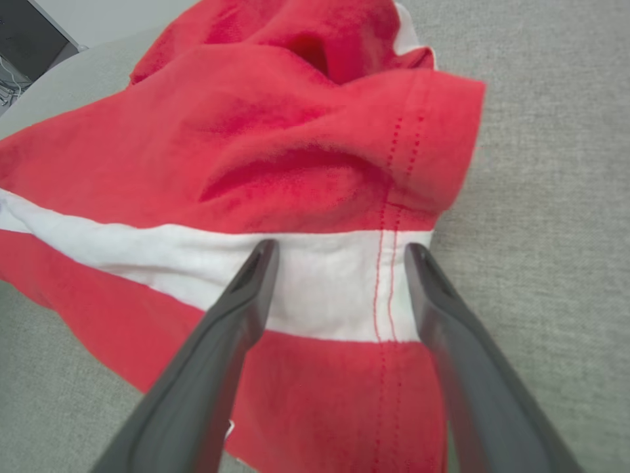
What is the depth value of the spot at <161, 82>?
Roughly 6.0 inches from the viewpoint.
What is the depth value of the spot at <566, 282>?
Roughly 3.9 inches from the viewpoint.
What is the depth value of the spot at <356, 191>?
Roughly 3.9 inches from the viewpoint.
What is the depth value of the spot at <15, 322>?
Roughly 8.2 inches from the viewpoint.
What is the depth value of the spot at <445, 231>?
Roughly 4.8 inches from the viewpoint.
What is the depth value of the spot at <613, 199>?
Roughly 4.1 inches from the viewpoint.
